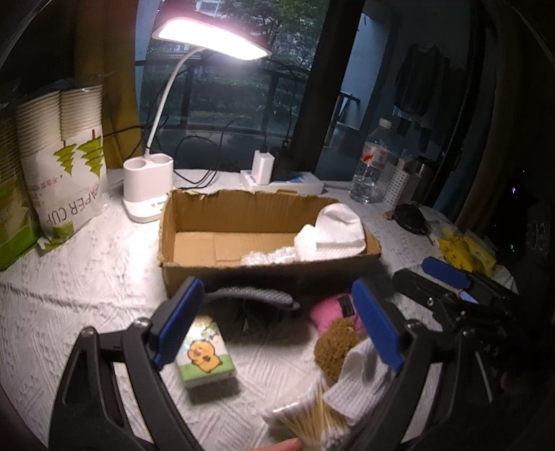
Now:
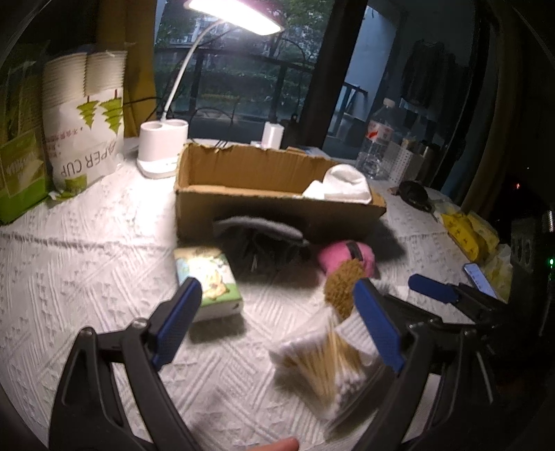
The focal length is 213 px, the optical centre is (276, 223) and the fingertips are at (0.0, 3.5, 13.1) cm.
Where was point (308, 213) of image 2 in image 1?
[298, 272]
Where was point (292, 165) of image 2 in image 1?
[284, 206]
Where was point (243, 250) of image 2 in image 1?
[234, 316]
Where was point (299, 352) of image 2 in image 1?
[289, 416]
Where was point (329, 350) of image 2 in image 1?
[316, 413]
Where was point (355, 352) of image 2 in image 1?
[340, 415]
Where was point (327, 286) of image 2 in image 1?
[317, 349]
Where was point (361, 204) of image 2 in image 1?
[354, 256]
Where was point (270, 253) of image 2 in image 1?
[261, 318]
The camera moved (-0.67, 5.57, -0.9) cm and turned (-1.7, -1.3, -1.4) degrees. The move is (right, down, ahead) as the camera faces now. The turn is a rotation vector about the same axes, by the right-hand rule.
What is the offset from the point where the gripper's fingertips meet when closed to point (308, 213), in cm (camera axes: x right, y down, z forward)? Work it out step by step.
Match in image 1: (298, 272)
Lens distortion: small
Without the rotation = (298, 272) rotated by (1.7, 1.3, 1.4) degrees = (302, 266)
Parallax in y = 266 - 213 = 53 px
Pixels from centre = 266 - 223 = 43 px
Depth = (focal length * move down - pixels from centre * move ahead) / parallax = (213 * 5.57 - 43 * (-0.9)) / 53 = (1186.41 - (-38.7)) / 53 = 1225.11 / 53 = 23.1 cm
Right of the camera = (x - centre x) * depth / focal length = (308 - 276) * 23.1 / 213 = 3.5 cm
Down from the camera = (y - centre y) * depth / focal length = (213 - 223) * 23.1 / 213 = -1.1 cm
Offset = (right, down, depth) - fingertips = (3.5, -1.1, 23.1) - (0.0, 3.5, 13.1) = (3.5, -4.6, 10.0) cm
Would closing now pinch that exact spot? no
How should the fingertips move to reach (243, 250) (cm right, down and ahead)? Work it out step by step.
Match in image 1: (234, 316)
Lens distortion: too large to triangulate
Depth: about 19.9 cm
Right of the camera = (x - centre x) * depth / focal length = (243 - 276) * 19.9 / 213 = -3.1 cm
Down from the camera = (y - centre y) * depth / focal length = (250 - 223) * 19.9 / 213 = 2.5 cm
Offset = (right, down, depth) - fingertips = (-3.1, 2.5, 19.9) - (0.0, 3.5, 13.1) = (-3.1, -1.0, 6.8) cm
Would closing now pinch that exact spot? no
